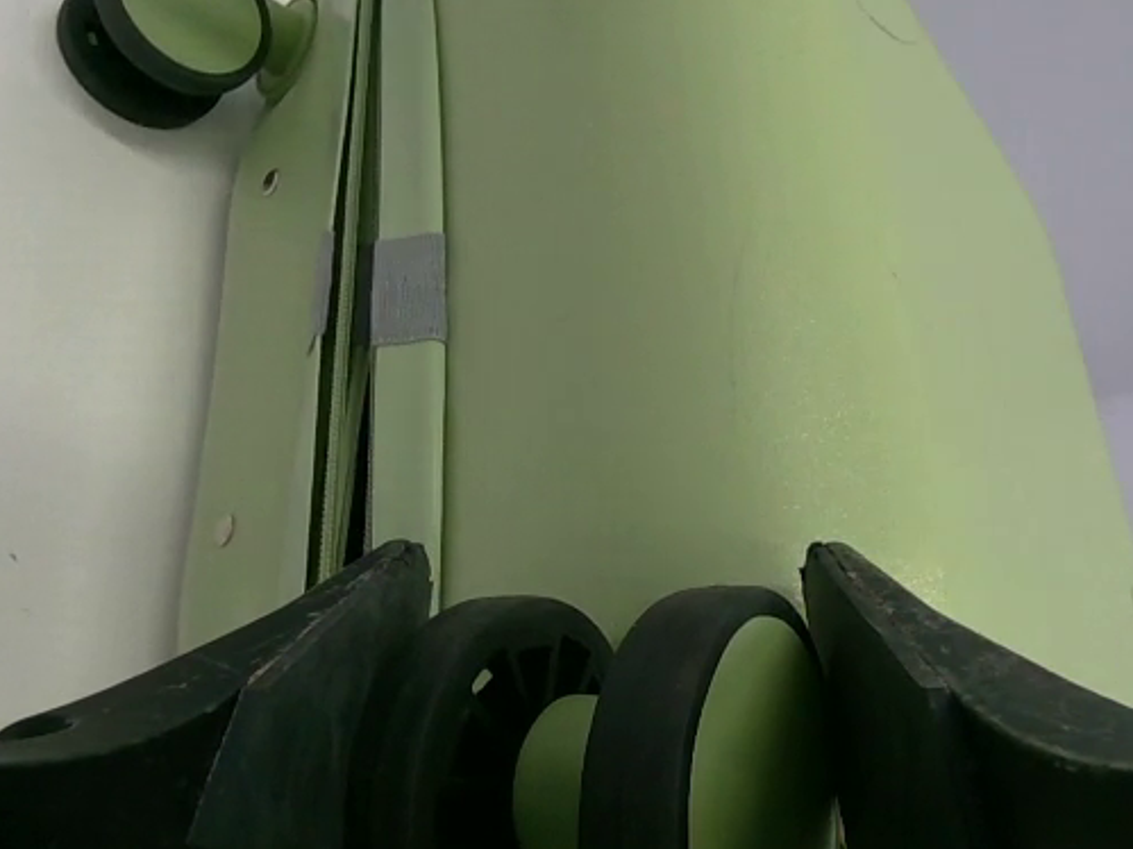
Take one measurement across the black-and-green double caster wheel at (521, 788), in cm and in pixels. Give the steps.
Physical span ≈ 6.2 cm
Opposite edges: (353, 788), (829, 788)
Span in the image = 829 - 353 = 476 px
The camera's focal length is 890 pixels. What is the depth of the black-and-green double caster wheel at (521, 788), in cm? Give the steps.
Depth = focal length × physical span / span in the image = 890 × 6.2 / 476 = 11.6 cm
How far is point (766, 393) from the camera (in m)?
0.19
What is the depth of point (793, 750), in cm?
11.6
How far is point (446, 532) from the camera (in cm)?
18.9
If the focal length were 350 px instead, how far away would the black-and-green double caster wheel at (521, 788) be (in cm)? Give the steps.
Depth = focal length × physical span / span in the image = 350 × 6.2 / 476 = 4.6 cm
